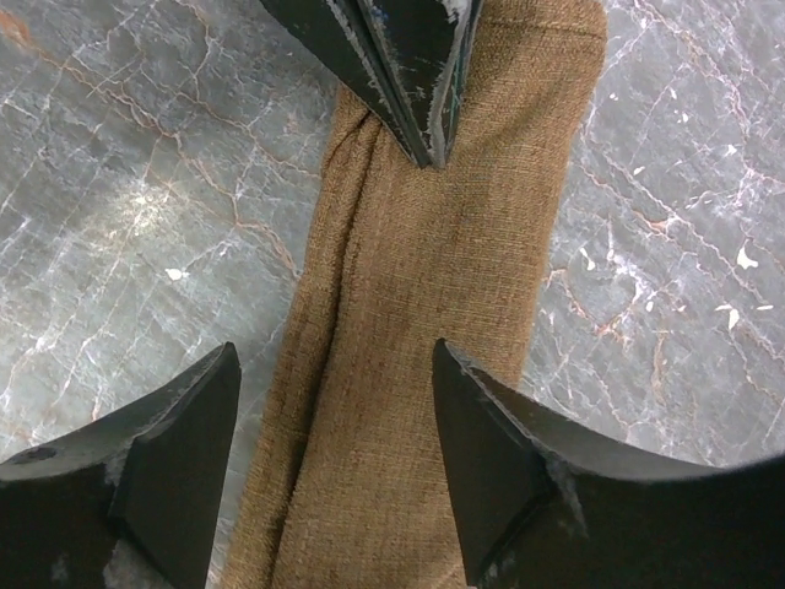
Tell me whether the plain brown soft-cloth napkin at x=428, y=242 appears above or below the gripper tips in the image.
above

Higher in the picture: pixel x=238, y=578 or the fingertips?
the fingertips

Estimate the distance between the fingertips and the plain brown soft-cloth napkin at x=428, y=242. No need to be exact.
2 inches

